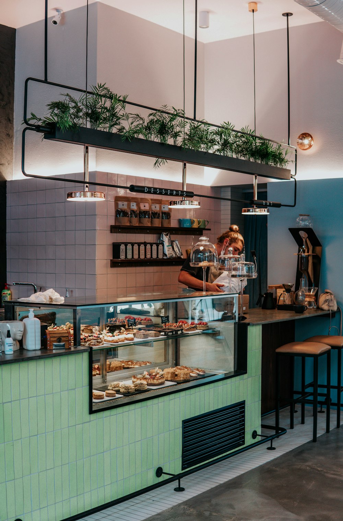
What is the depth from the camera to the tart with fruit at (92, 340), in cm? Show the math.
Edges: (80, 340), (103, 339)
True size parallel to the image plane ≈ 14.2 cm
Size in the image = √((103 − 80)² + (340 − 339)²) = 23 px
Focal length ≈ 560 px
Distance = focal length × true size / size in the image = 560 × 14.2 / 23 = 345.7 cm
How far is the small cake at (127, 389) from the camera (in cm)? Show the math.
Edges: (119, 388), (135, 388)
True size parallel to the image plane ≈ 10.4 cm
Size in the image = 135 − 119 = 16 px
Distance = focal length × true size / size in the image = 560 × 10.4 / 16 = 364.0 cm
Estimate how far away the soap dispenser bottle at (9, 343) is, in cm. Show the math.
Edges: (8, 330), (9, 354)
True size parallel to the image plane ≈ 13.0 cm
Size in the image = √((9 − 8)² + (354 − 330)²) = 24 px
Distance = focal length × true size / size in the image = 560 × 13.0 / 24 = 303.3 cm
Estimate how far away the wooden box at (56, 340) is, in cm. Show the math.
Edges: (46, 339), (70, 339)
True size parallel to the image plane ≈ 13.9 cm
Size in the image = 70 − 46 = 24 px
Distance = focal length × true size / size in the image = 560 × 13.9 / 24 = 324.3 cm
